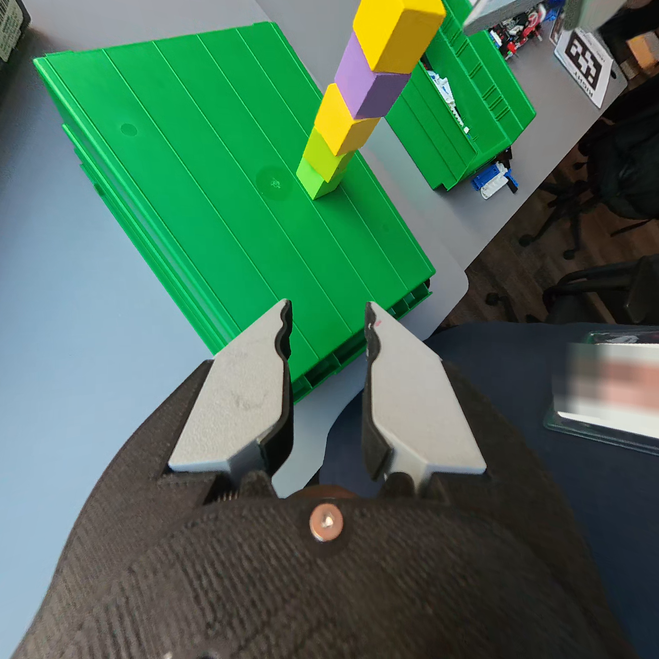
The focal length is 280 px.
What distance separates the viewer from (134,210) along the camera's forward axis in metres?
0.192

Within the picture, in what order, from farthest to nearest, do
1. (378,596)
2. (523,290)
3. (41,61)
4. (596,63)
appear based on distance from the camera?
(523,290) > (596,63) > (41,61) > (378,596)

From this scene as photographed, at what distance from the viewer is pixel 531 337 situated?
24.9cm

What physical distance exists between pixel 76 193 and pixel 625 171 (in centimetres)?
198.2

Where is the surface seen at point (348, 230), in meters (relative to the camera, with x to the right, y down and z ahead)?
(0.016, -0.084, 0.233)

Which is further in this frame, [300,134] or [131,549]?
[300,134]

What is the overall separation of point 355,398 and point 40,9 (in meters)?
0.506

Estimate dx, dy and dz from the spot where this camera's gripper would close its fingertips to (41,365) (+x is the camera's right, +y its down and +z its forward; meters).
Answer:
(-0.238, 0.044, 0.076)

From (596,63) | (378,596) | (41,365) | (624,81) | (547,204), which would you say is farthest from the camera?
(547,204)

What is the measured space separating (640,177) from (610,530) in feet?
6.031

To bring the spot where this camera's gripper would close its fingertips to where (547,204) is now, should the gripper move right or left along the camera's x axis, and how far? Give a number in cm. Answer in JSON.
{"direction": "right", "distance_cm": 137.9}

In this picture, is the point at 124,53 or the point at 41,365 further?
the point at 41,365

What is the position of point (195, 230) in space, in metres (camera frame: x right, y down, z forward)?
(-0.092, -0.068, 0.190)

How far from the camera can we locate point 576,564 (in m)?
0.048

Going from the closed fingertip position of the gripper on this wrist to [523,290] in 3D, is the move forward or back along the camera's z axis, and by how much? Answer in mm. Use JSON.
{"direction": "forward", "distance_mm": 1487}

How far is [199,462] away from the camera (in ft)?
0.208

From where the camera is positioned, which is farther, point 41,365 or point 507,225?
point 507,225

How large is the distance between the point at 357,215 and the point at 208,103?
0.139 meters

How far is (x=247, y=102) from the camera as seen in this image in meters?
0.219

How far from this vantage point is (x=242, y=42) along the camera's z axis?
8.92 inches

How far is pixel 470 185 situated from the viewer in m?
0.553

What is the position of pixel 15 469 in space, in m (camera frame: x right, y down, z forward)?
(-0.242, 0.108, 0.213)

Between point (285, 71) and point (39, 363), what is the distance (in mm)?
320

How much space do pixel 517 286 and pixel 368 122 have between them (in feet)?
5.979

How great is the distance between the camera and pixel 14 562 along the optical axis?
0.205 meters

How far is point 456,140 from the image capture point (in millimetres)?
425

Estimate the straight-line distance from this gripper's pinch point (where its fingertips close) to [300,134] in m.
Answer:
0.169
